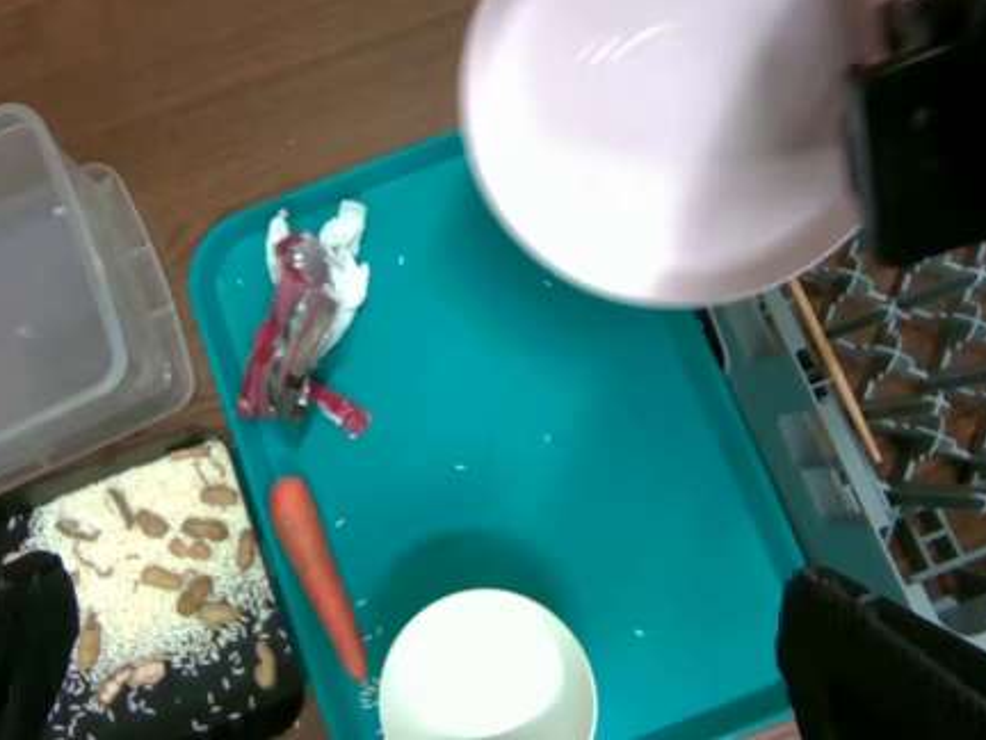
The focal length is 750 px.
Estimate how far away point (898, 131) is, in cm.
19.9
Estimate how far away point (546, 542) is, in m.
0.463
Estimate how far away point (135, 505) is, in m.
0.475
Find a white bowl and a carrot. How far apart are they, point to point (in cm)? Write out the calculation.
White bowl: pixel (485, 672), depth ≈ 41.6 cm
Carrot: pixel (293, 503), depth ≈ 45.0 cm
Difference in the image plane ≈ 14.4 cm
Depth difference = 45.0 - 41.6 = 3.4 cm
Distance = sqrt(difference in the image plane^2 + depth difference^2) = sqrt(14.4^2 + 3.4^2) = 14.8 cm
